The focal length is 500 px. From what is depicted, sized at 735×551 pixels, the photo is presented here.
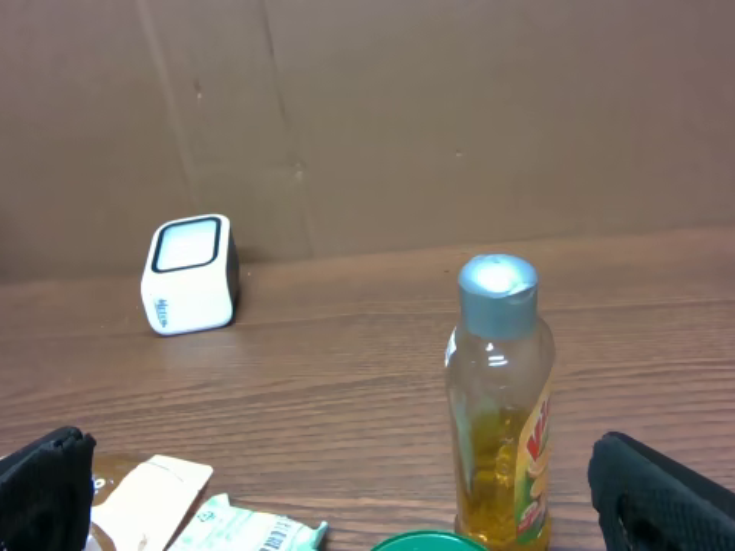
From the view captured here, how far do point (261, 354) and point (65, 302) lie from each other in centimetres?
34.4

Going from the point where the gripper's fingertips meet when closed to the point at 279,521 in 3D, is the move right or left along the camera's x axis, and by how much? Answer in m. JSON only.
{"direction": "left", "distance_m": 0.046}

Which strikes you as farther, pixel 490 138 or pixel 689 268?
pixel 490 138

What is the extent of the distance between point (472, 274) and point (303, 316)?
1.118 feet

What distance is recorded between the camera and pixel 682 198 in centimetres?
56.2

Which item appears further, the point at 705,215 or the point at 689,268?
the point at 705,215

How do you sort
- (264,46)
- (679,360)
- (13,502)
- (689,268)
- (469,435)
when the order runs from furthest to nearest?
(264,46) > (689,268) > (679,360) > (469,435) > (13,502)

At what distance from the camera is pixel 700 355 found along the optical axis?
381 mm

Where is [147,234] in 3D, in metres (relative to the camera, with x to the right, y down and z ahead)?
(-0.303, -0.056, 0.675)

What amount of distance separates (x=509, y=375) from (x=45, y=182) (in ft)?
2.286

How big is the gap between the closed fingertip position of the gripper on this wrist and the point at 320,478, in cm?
25.1

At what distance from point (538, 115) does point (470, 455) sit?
0.432 meters

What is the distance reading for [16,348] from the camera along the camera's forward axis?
54.2 centimetres

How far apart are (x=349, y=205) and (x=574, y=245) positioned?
0.269 metres

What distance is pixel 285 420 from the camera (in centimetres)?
37.9

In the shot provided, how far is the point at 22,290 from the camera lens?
0.698m

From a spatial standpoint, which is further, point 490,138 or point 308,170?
point 308,170

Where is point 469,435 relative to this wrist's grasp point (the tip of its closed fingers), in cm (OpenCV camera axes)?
(4.7, 3.6, 12.4)

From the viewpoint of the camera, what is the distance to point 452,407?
22.2cm

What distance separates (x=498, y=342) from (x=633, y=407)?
0.671ft

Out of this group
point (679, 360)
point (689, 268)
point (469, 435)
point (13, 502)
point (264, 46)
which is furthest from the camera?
point (264, 46)

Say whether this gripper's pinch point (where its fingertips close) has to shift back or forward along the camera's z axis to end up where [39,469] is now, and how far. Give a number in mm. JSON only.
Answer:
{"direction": "back", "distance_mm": 19}

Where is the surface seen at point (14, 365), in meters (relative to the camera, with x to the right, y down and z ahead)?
(-0.371, 0.094, 0.508)

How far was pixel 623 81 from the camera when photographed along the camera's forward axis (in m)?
0.518

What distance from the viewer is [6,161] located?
65.5cm

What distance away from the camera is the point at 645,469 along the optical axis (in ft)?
0.259

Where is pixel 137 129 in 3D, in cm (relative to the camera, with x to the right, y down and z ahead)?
(-28.8, -18.3, 61.0)
